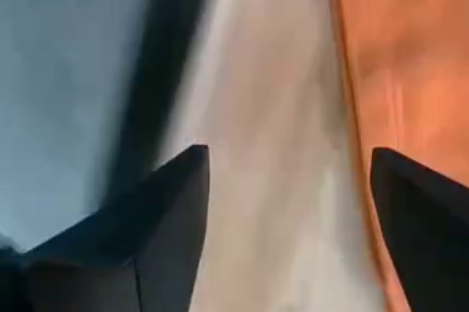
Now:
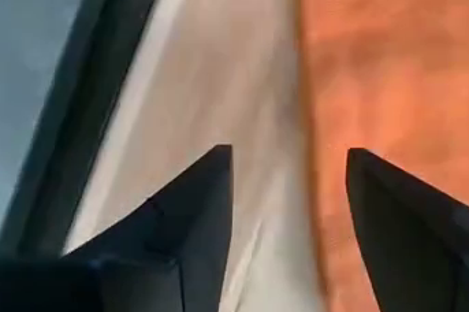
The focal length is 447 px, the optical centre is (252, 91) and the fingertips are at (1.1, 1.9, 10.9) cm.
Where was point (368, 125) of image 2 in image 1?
[410, 122]
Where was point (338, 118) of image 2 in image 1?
[381, 116]
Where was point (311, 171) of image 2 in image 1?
[360, 169]
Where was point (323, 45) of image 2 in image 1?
[363, 46]
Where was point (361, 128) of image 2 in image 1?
[403, 125]
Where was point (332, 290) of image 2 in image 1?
[387, 273]
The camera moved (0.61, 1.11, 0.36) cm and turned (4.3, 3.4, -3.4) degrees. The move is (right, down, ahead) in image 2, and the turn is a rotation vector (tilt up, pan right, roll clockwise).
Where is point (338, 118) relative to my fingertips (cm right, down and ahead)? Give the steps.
Same point in image 1: (381, 116)
Lens distortion: small
With the camera's turn undone = (381, 116) rotated by (-4.3, -3.4, 3.4) degrees = (351, 156)
Shift in y = 156 - 118 = 38 px
Pixels from centre = 156 - 91 = 65 px
Depth = (focal length * move down - pixels from centre * move ahead) / shift = (447 * 1.11 - 65 * 0.36) / 38 = (496.17 - 23.4) / 38 = 472.77 / 38 = 12.4 cm
Right of the camera = (x - centre x) * depth / focal length = (338 - 252) * 12.4 / 447 = 2.4 cm
Down from the camera = (y - centre y) * depth / focal length = (118 - 91) * 12.4 / 447 = 0.7 cm
From the fingertips = (right, down, depth) - fingertips = (2.4, 0.7, 12.4) - (1.1, 1.9, 10.9) = (1.3, -1.2, 1.5) cm
Between the fingers? no
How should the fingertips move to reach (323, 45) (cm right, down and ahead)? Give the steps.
Same point in image 1: (363, 46)
Lens distortion: small
With the camera's turn undone = (363, 46) rotated by (-4.3, -3.4, 3.4) degrees = (336, 86)
Shift in y = 86 - 45 = 41 px
Pixels from centre = 86 - 91 = -5 px
Depth = (focal length * move down - pixels from centre * move ahead) / shift = (447 * 1.11 - (-5) * 0.36) / 41 = (496.17 - (-1.8)) / 41 = 497.97 / 41 = 12.1 cm
Right of the camera = (x - centre x) * depth / focal length = (323 - 252) * 12.1 / 447 = 1.9 cm
Down from the camera = (y - centre y) * depth / focal length = (45 - 91) * 12.1 / 447 = -1.2 cm
From the fingertips = (right, down, depth) - fingertips = (1.9, -1.2, 12.1) - (1.1, 1.9, 10.9) = (0.8, -3.1, 1.2) cm
Between the fingers? no
